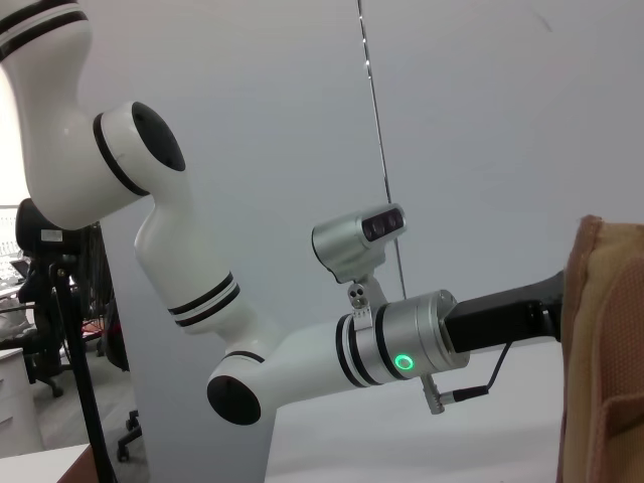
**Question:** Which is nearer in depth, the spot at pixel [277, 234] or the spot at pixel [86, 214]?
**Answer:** spot at pixel [86, 214]

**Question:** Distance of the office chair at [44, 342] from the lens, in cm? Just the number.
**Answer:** 403.1

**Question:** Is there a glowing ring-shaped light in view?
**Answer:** Yes, a small ring is lit up near the end of the arm.

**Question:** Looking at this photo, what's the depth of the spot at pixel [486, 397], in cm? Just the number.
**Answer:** 68.6

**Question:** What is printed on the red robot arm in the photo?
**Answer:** The robot arm is white, not red.

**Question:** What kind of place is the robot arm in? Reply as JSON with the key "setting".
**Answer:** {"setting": "indoor office or lab"}

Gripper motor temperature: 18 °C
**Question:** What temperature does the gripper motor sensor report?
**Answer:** 18 °C

